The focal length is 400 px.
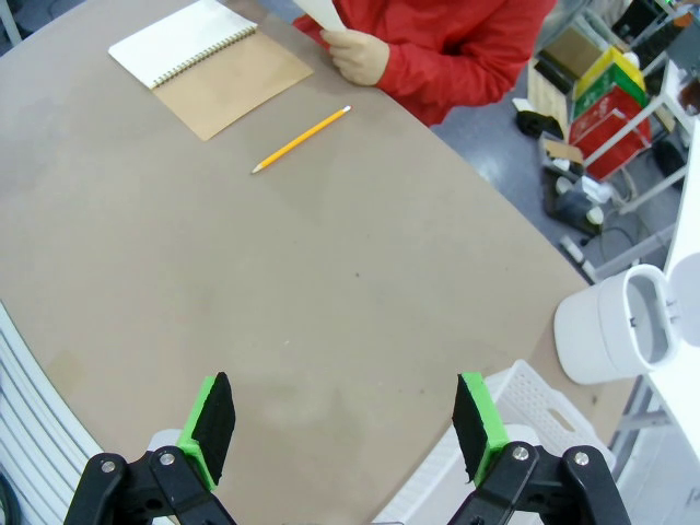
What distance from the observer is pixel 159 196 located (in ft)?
1.423

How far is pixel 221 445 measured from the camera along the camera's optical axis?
0.116m

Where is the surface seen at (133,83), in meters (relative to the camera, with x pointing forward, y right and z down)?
(0.477, -0.319, -0.276)

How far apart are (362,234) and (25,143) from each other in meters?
0.505

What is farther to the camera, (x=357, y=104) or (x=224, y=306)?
(x=357, y=104)

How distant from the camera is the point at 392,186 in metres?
0.511

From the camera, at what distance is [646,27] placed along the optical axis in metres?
2.077

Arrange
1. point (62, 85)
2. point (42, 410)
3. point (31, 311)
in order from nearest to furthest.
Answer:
point (42, 410) → point (31, 311) → point (62, 85)

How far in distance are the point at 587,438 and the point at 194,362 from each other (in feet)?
1.496

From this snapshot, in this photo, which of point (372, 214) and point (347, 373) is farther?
point (372, 214)

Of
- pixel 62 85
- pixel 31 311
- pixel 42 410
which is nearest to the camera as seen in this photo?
pixel 42 410

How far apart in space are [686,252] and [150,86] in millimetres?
1094

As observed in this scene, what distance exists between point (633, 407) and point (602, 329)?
5.634ft

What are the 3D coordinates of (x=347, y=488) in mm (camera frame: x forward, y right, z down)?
(378, -4, 230)

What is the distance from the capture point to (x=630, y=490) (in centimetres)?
119.6

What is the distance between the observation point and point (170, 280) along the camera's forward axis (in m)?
0.407

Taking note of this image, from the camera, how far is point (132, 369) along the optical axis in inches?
14.45

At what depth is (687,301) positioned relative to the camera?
37.1cm

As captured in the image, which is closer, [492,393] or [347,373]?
[492,393]

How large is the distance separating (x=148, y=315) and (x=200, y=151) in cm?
21.6

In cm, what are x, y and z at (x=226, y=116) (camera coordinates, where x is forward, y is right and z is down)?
(48.9, -16.7, -20.9)

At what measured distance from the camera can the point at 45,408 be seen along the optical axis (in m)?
0.323

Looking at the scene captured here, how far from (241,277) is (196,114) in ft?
0.795
